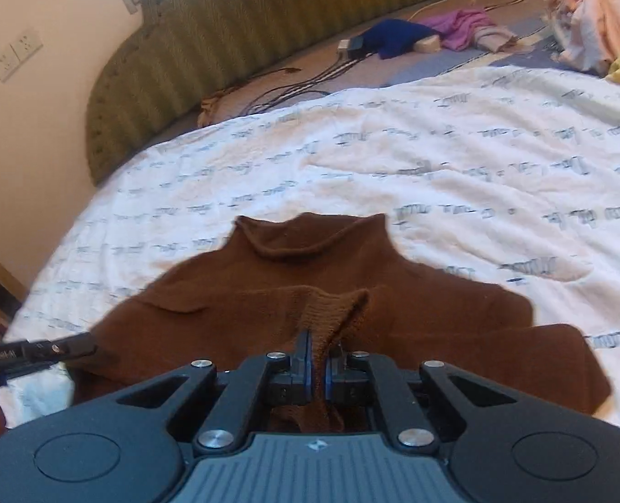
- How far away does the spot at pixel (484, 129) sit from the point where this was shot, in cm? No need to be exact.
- 33 cm.
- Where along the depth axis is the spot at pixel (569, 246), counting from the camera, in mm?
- 212 mm.
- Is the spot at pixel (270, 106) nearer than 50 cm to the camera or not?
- No.
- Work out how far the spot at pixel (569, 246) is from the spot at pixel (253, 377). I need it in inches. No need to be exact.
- 10 in.
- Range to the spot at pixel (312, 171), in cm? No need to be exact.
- 39 cm.
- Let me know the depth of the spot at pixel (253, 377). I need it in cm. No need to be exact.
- 8 cm.
